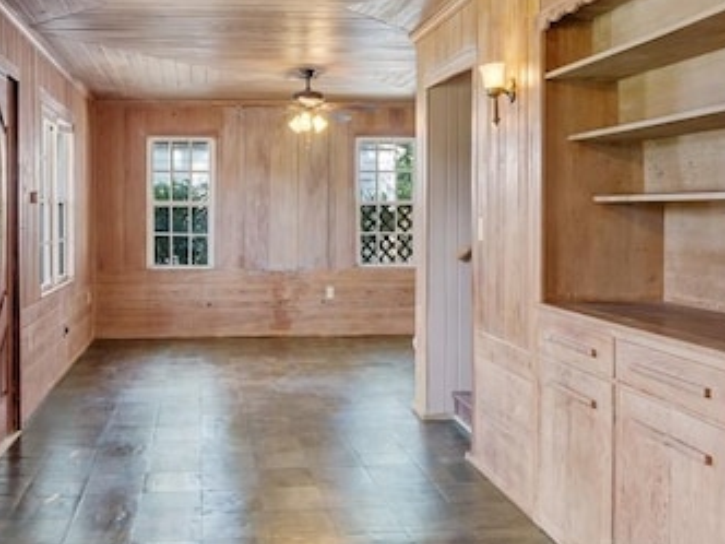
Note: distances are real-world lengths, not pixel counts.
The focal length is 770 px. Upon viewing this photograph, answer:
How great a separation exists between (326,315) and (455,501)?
478 cm

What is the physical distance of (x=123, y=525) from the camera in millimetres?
3439

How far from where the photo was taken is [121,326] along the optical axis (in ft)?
26.9

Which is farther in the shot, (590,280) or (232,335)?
(232,335)

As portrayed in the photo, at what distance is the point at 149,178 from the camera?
8158 millimetres

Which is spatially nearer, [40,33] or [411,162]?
[40,33]

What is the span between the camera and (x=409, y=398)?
5.97 metres

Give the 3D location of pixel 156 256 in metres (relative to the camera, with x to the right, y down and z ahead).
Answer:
(-2.27, -0.17, 8.28)

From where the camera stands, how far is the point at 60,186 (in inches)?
252

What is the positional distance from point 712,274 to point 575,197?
1.93ft

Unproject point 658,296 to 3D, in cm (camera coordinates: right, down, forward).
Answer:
(123, 8, 355)

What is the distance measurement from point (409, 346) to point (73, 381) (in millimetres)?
3423

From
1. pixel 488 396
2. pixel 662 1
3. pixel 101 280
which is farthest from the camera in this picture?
pixel 101 280

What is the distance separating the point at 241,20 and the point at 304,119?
2.36m

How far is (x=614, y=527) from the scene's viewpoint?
305 centimetres

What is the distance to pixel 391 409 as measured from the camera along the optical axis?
5.63 meters

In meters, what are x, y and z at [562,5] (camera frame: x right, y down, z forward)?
(0.80, -1.09, 3.22)

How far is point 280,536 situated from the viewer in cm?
343

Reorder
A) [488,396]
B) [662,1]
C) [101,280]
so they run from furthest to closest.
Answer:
[101,280], [488,396], [662,1]

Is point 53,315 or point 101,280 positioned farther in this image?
point 101,280

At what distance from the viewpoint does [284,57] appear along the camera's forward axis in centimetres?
598

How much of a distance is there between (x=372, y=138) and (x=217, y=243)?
2071 millimetres

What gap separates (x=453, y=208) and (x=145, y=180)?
4112 mm
